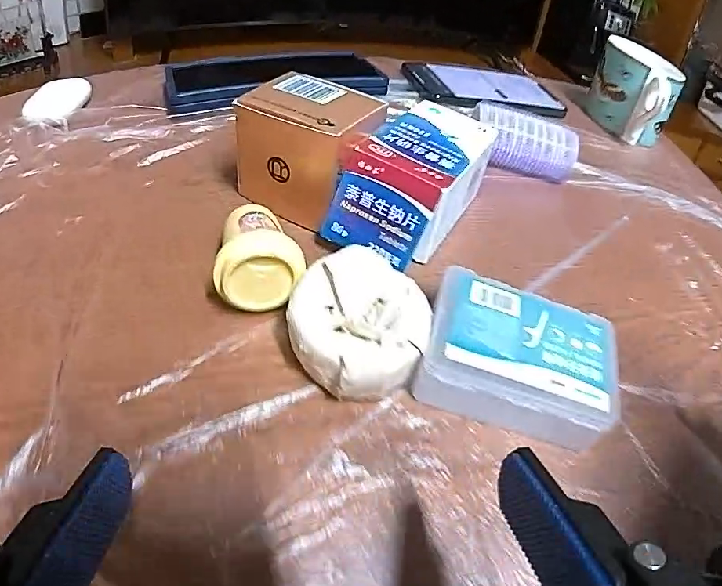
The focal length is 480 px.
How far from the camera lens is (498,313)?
0.602ft

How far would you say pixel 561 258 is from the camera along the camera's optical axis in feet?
0.838

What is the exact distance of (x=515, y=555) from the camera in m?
0.146

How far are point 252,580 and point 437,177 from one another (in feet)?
0.564

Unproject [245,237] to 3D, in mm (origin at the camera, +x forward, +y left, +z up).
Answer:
(177, 43, 21)

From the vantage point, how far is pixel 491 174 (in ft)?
0.984

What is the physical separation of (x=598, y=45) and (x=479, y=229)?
5.003ft

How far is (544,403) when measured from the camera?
166 millimetres

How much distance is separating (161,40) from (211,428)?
4.236 ft

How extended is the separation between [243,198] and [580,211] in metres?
0.211

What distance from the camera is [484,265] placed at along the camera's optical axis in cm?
24.0

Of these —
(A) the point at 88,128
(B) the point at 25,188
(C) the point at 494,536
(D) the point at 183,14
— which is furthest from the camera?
(D) the point at 183,14

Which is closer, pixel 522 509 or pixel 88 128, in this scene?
pixel 522 509

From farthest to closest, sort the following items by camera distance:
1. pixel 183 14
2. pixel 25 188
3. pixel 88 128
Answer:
pixel 183 14 → pixel 88 128 → pixel 25 188

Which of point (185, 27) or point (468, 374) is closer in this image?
point (468, 374)

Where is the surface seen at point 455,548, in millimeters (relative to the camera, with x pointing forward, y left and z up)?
(145, -34, -86)

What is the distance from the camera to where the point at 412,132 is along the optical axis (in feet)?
0.740

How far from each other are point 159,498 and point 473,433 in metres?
0.117

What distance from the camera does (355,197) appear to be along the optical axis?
0.212m

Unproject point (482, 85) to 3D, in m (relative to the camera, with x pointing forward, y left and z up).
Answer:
(0.384, -0.108, 0.181)

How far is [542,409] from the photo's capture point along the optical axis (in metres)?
0.166

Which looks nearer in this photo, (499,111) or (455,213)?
(455,213)

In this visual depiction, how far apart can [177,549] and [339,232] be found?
0.149m
